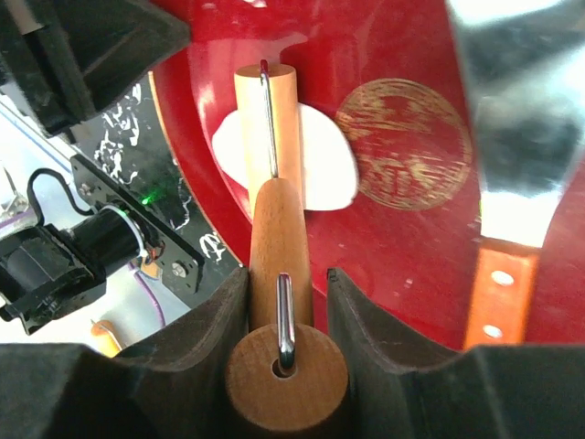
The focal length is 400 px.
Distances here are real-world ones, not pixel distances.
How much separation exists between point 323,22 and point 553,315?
18.6cm

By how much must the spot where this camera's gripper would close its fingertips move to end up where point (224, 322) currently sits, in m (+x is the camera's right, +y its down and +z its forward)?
(-0.008, 0.003, -0.063)

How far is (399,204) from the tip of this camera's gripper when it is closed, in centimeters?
10.0

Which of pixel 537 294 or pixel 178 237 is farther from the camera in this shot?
pixel 178 237

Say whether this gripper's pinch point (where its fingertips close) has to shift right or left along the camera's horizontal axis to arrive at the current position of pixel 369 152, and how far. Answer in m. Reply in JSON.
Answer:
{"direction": "right", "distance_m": 0.048}

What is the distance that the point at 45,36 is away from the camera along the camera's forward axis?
155 millimetres

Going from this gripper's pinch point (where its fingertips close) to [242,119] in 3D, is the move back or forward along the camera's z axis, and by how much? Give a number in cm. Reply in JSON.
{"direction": "forward", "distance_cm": 5.1}

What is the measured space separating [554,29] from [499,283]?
0.358ft

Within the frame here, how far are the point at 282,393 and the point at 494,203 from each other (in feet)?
0.465

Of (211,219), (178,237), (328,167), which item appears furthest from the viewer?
(178,237)

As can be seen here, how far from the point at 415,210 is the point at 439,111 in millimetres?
57

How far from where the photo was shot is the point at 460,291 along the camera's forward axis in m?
0.225

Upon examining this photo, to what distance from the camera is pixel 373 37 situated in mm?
179

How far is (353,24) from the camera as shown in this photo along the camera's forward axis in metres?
0.181

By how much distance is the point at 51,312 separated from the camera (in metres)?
0.347

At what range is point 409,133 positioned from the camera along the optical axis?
193 millimetres

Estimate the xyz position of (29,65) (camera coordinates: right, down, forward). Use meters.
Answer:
(-0.099, -0.058, 0.150)

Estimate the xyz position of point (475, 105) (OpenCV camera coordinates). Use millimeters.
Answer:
(75, -46, 160)

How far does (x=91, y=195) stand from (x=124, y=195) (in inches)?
2.78

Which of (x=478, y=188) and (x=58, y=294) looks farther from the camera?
(x=58, y=294)

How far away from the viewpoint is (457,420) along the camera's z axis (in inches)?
1.19

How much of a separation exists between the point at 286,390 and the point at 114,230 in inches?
14.46

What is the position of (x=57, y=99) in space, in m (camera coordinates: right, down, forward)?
(-0.100, -0.051, 0.168)

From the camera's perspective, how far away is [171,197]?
0.368m

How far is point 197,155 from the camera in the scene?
281 millimetres

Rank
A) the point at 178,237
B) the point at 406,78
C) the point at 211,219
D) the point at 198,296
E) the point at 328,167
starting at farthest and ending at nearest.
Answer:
the point at 198,296 → the point at 178,237 → the point at 211,219 → the point at 328,167 → the point at 406,78

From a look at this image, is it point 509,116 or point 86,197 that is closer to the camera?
point 509,116
